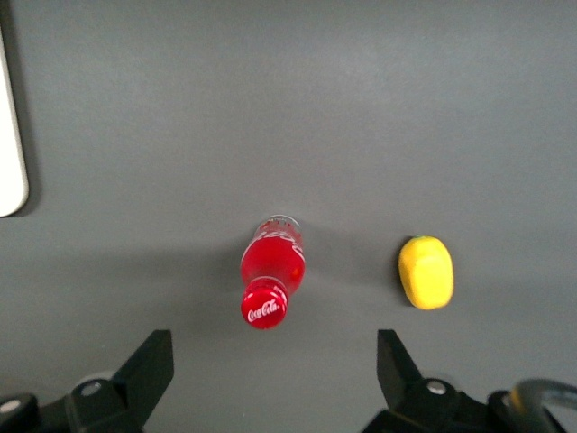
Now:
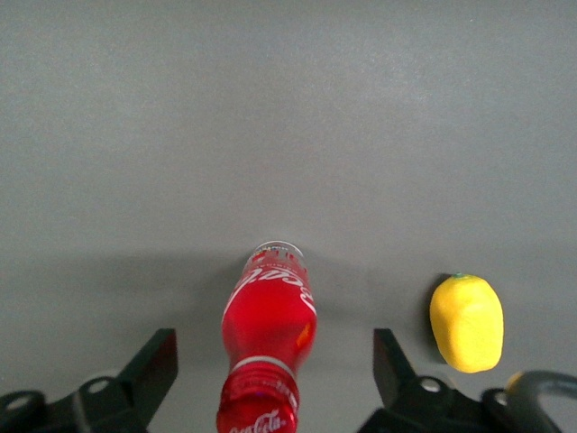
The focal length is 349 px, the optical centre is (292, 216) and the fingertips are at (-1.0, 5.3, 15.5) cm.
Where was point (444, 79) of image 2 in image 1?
[403, 84]
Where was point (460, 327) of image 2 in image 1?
[418, 274]
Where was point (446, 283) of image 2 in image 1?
[409, 242]
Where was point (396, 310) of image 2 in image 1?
[372, 265]
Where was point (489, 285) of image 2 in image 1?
[441, 243]
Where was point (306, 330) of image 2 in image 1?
[296, 270]
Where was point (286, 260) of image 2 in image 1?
[284, 226]
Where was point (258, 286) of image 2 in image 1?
[263, 241]
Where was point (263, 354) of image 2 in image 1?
[265, 277]
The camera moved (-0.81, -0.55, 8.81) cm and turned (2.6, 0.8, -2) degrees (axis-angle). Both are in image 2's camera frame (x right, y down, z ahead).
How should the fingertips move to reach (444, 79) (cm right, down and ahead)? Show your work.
Same point in image 1: (403, 84)
Lens distortion: small
Without the rotation = (403, 84) rotated by (-2.6, -0.8, 2) degrees = (400, 106)
Parallax in x = 400 − 444 = -44 px
Pixels from centre = 400 − 292 = 108 px
Depth = (focal length × move right − pixels from centre × move ahead) ÷ parallax = (349 × (-0.81) − 108 × 8.81) ÷ (-44) = (-282.69 − 951.48) ÷ (-44) = -1234.17 ÷ (-44) = 28.0 cm
Right of the camera ≈ 12.3 cm
Down from the camera ≈ -11.1 cm
Offset = (right, down, depth) − fingertips = (12.3, -11.1, 28.0) − (-1.0, 5.3, 15.5) = (13.3, -16.4, 12.5) cm
Would the fingertips close on that exact spot? no
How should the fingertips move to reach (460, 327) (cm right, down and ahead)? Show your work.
Same point in image 1: (418, 274)
Lens distortion: small
Without the rotation = (418, 274) rotated by (-2.6, -0.8, 2) degrees = (411, 294)
Parallax in x = 411 − 460 = -49 px
Pixels from centre = 411 − 292 = 119 px
Depth = (focal length × move right − pixels from centre × move ahead) ÷ parallax = (349 × (-0.81) − 119 × 8.81) ÷ (-49) = (-282.69 − 1048.39) ÷ (-49) = -1331.08 ÷ (-49) = 27.2 cm
Right of the camera ≈ 13.2 cm
Down from the camera ≈ 8.7 cm
Offset = (right, down, depth) − fingertips = (13.2, 8.7, 27.2) − (-1.0, 5.3, 15.5) = (14.2, 3.4, 11.7) cm
Would the fingertips close on that exact spot? no
